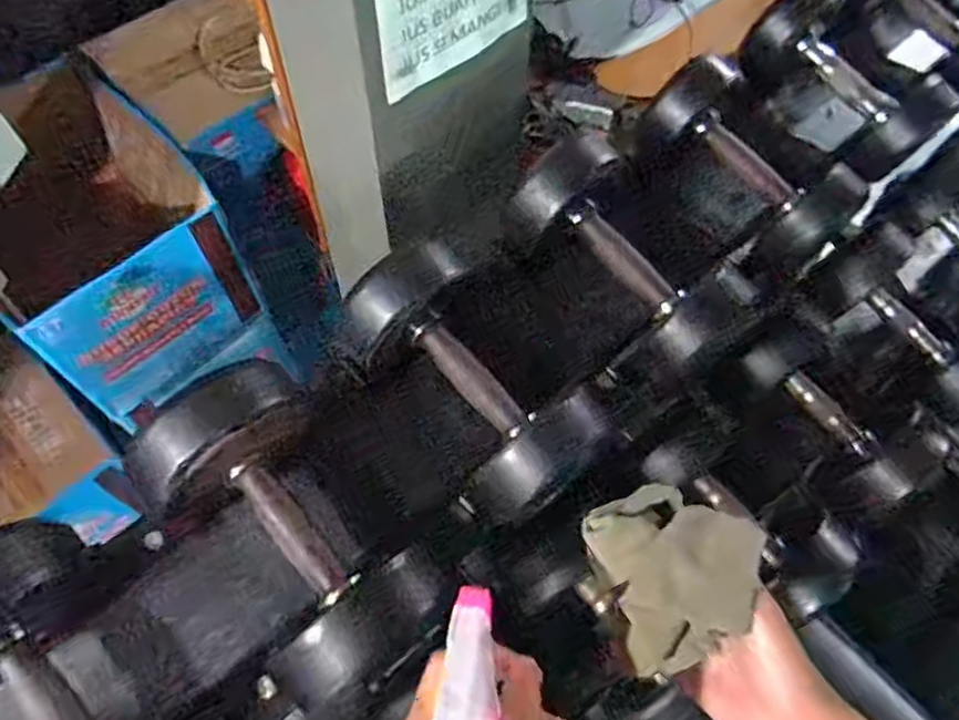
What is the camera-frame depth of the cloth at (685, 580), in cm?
39.3
